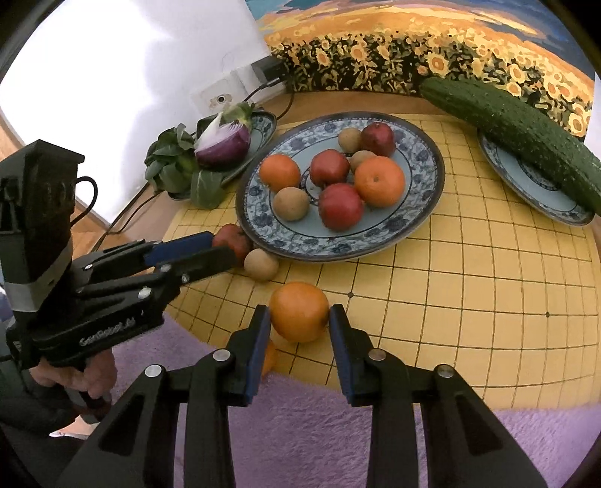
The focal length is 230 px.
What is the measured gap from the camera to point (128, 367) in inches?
6.39

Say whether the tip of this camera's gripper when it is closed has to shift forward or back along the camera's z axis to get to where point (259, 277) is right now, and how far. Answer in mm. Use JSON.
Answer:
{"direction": "forward", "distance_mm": 27}

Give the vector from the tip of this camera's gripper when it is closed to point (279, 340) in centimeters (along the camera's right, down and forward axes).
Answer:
(-1.5, 2.1, 1.2)

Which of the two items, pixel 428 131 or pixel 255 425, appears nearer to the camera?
pixel 255 425

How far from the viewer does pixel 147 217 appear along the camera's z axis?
0.314m

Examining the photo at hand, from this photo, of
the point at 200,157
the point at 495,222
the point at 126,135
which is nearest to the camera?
the point at 495,222

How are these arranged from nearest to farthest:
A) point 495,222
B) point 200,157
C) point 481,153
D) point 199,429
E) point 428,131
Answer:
point 199,429, point 495,222, point 481,153, point 428,131, point 200,157

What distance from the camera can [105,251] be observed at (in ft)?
0.479

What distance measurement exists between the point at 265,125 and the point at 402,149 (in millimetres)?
192

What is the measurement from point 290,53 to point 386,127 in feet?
0.904

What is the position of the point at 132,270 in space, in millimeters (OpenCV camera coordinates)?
(-133, 15, 145)

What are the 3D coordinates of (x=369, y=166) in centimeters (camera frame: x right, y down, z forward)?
(4.4, -5.6, 13.9)

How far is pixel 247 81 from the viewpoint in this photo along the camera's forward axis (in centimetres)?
33.1

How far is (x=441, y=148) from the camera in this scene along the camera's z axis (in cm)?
17.2

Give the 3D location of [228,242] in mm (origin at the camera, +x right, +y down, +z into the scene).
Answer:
(-53, -6, 163)

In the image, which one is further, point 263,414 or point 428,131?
point 428,131

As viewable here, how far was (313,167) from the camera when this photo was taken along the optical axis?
16.9 cm

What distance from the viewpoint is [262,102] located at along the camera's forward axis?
0.373 meters

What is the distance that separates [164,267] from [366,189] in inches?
5.25

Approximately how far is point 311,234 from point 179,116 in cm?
37.4

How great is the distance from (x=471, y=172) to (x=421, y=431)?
0.193m

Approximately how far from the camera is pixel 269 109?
1.121 ft

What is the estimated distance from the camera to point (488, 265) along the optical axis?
113 millimetres

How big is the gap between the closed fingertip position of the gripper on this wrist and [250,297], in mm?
53

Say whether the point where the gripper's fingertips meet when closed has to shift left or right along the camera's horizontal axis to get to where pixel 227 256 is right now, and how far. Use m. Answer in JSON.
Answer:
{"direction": "left", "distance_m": 0.052}

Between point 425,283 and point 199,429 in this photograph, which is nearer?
point 199,429

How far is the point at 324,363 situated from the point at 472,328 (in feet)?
0.300
